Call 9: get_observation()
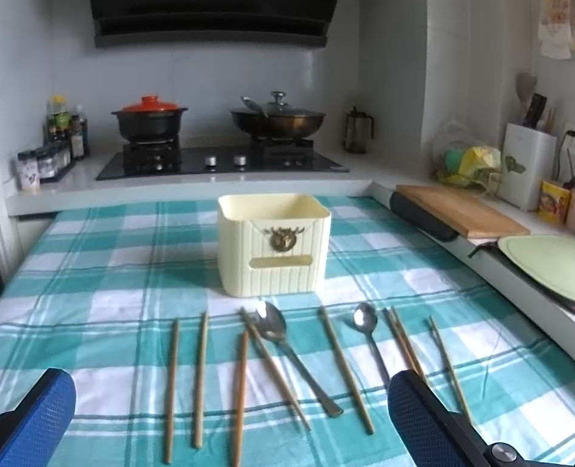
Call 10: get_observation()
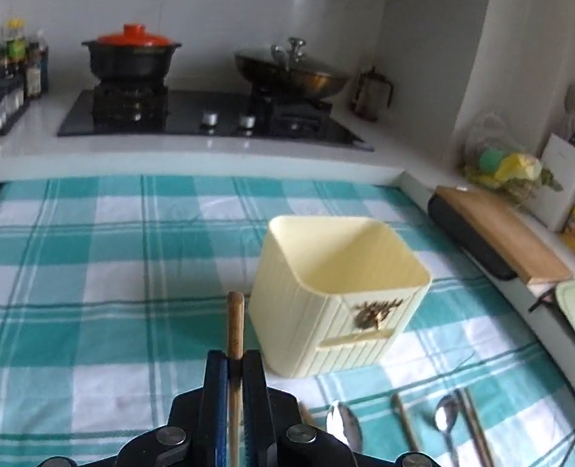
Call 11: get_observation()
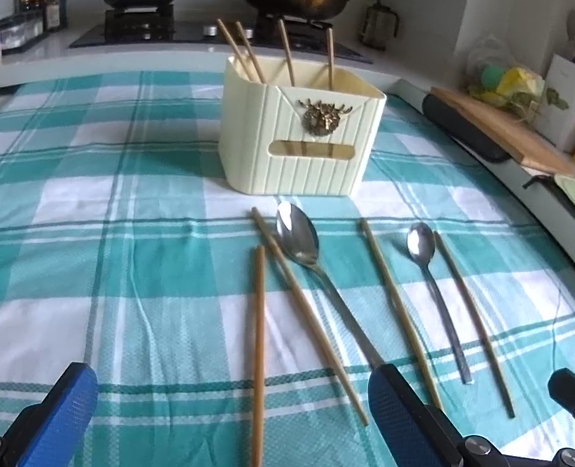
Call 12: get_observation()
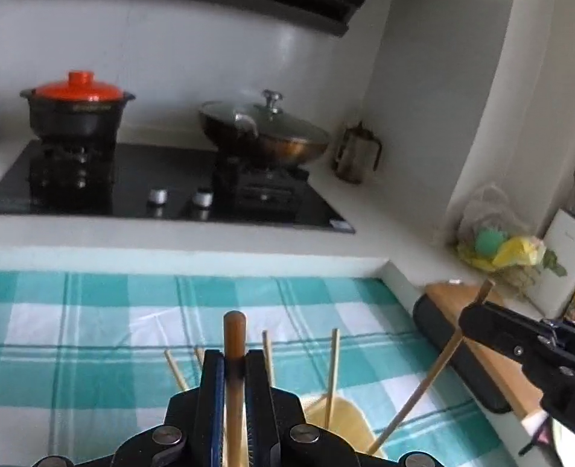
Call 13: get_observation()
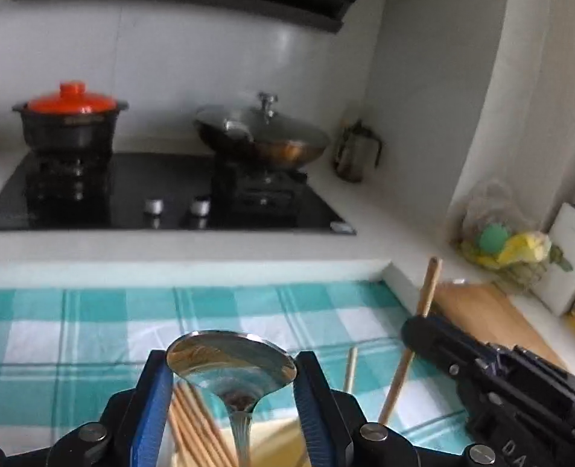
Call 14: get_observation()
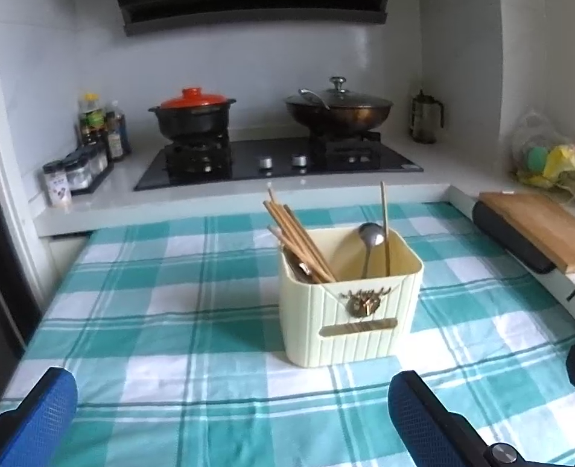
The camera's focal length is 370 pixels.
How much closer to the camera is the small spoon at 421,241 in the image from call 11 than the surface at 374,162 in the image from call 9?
978 mm
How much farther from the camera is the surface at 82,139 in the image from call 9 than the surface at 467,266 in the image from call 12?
327 mm
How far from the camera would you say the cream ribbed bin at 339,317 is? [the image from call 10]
338 mm
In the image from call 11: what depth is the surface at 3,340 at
203 mm
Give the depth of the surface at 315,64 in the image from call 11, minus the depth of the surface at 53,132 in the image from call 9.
-649 mm
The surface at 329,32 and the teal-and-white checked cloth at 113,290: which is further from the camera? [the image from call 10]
the surface at 329,32
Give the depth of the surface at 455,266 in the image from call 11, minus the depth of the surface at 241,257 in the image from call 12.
-239 mm
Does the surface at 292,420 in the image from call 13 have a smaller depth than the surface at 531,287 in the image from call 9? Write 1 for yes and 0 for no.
1
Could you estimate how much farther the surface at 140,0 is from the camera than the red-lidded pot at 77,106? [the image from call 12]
210 mm
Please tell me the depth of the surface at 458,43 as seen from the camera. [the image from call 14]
1037 mm
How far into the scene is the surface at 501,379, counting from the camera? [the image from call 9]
414 mm
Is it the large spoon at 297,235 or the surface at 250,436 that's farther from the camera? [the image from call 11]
the large spoon at 297,235
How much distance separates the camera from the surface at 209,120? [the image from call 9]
1435 mm
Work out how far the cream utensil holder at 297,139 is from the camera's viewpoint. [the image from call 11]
373 mm
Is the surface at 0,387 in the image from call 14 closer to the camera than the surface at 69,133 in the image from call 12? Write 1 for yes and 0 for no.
0
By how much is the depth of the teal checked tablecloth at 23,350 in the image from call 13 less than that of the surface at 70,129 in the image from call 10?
282 mm
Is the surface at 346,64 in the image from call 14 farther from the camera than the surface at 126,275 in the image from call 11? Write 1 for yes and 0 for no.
1
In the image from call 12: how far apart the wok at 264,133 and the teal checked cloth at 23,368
582 mm
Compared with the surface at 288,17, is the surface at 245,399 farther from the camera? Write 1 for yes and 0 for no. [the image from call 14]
0
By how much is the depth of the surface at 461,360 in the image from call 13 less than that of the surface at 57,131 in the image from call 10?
505 mm
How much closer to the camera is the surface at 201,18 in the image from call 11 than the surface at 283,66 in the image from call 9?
316 mm
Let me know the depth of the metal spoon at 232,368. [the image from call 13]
116 mm
